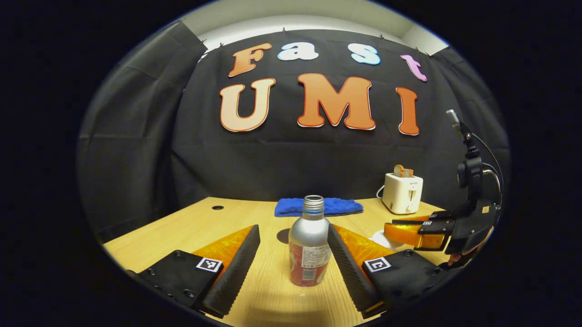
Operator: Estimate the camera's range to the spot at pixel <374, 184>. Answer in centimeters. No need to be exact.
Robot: About 56cm.
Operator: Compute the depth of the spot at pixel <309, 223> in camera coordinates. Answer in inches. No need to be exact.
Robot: Looks like 6in.
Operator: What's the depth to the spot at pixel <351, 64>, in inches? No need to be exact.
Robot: 19in, roughly.
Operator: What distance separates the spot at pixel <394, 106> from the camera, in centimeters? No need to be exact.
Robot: 50cm.
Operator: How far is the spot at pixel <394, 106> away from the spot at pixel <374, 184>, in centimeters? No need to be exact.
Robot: 42cm or so.
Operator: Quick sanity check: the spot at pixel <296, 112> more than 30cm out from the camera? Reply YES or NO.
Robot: YES
